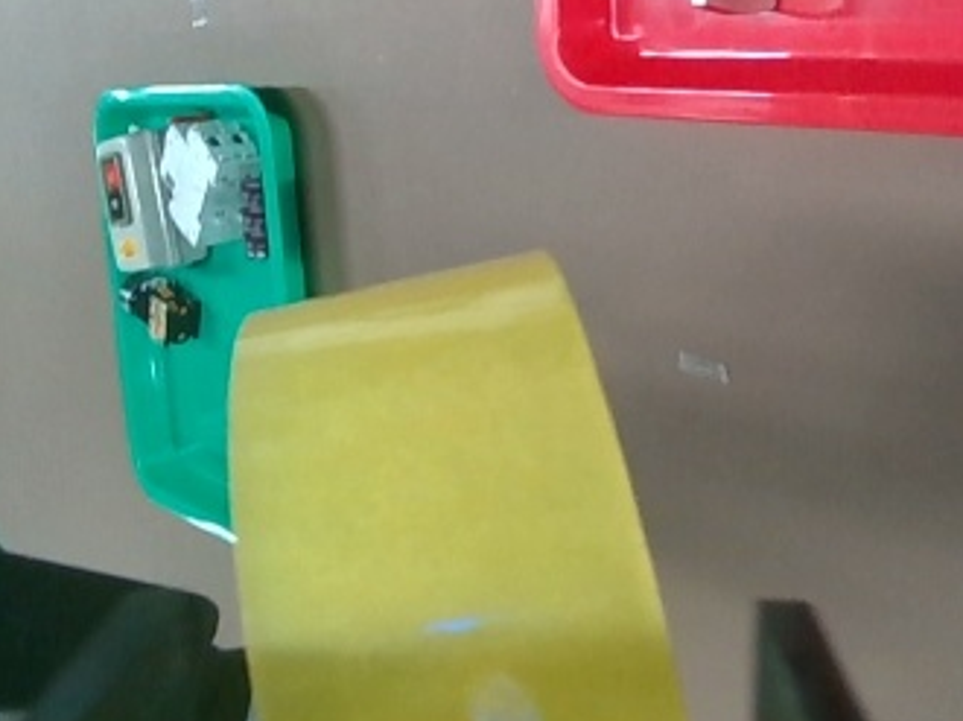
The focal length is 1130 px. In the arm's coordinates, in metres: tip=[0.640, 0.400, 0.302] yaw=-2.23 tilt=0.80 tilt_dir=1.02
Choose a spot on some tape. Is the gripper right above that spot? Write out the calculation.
Tape: at (450, 608)
Going straight down, the gripper lands at: (478, 637)
Error right in the image ~ -0.001 m
Error up in the image ~ 0.006 m
Image right, in the arm's axes = (cos(yaw), sin(yaw)) = (cos(-2.23), sin(-2.23)) = (-0.612, -0.790)
Image up, in the arm's axes = (-sin(yaw), cos(yaw)) = (0.790, -0.612)
Move = error right * image right + error up * image up = -0.001 * (-0.612, -0.790) + 0.006 * (0.790, -0.612) = (0.005, -0.003) m
Goal = tip + move = (0.640, 0.400) + (0.005, -0.003) = (0.645, 0.397) m
Distance to move = sqrt(0.005**2 + (-0.003)**2) = 0.006 m
Lined up (within 0.02 m)? 0.006 < 0.02, so yes
